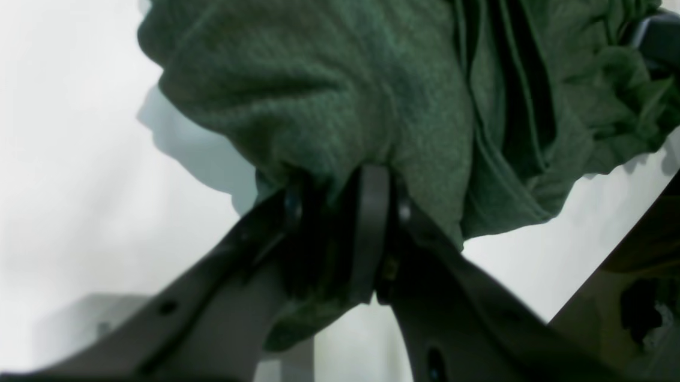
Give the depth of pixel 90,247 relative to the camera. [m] About 0.109 meters.
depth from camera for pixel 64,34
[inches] About 4.2 inches.
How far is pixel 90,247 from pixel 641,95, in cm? About 30.6 centimeters.
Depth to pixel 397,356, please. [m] About 0.163 meters.
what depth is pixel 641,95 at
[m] About 0.207 meters.
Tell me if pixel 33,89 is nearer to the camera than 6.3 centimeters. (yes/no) No.
